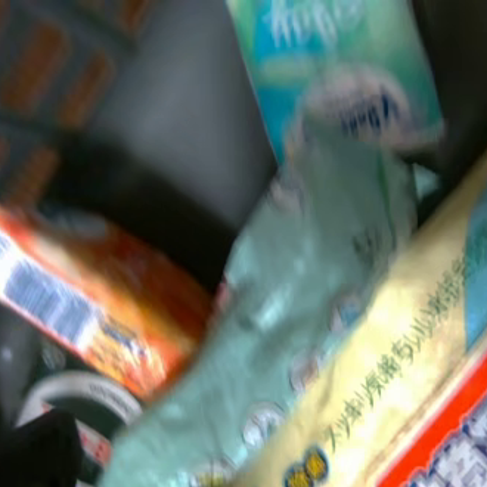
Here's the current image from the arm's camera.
The pale green packet at (x=331, y=50) is the target. How far do I shift sideways and vertically to align, in cm? Digits only. Count right and down as positive. Answer: 1.1, -6.7
How far should the hand move laterally to line up with the barcode at (x=39, y=294), in cm? Digits only. Use signs: + is right. Answer: -7.1
How big is the gap between the gripper tips and the orange packet at (x=89, y=282), in cm? Digits only. Answer: 7.4
So how far away from us is the barcode at (x=39, y=294) in this picture, in cm? Digits only. Answer: 13.3
Depth reading at the pale green packet at (x=331, y=50), in cm? Digits only. Answer: 14.3
Give the up/down error between the gripper's forward axis and the barcode at (x=39, y=294), measured in the wrist camera view. Report lengths in cm. Digits only. Positive means down. Answer: -0.7
